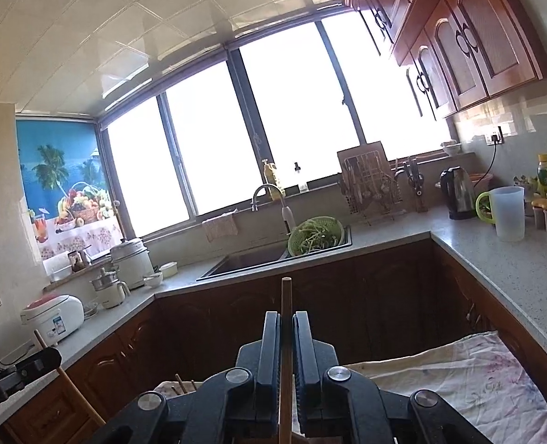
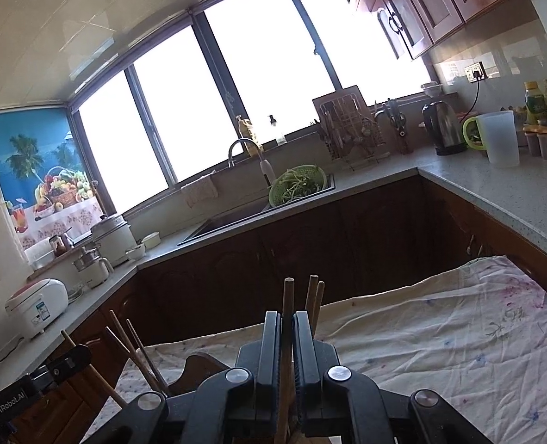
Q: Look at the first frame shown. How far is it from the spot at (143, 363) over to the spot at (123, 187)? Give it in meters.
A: 1.61
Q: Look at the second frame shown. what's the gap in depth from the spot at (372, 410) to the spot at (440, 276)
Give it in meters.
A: 0.34
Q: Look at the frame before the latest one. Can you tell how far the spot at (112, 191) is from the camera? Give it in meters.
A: 2.20
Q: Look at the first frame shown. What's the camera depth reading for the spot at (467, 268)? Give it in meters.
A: 0.68
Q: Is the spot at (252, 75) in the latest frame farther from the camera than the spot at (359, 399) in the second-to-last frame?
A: yes
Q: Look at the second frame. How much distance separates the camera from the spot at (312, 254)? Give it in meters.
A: 1.19
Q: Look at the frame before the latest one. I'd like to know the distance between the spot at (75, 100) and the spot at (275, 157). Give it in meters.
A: 1.67
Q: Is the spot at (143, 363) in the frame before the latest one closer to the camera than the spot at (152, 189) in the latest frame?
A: yes
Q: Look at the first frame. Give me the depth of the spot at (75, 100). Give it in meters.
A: 1.69
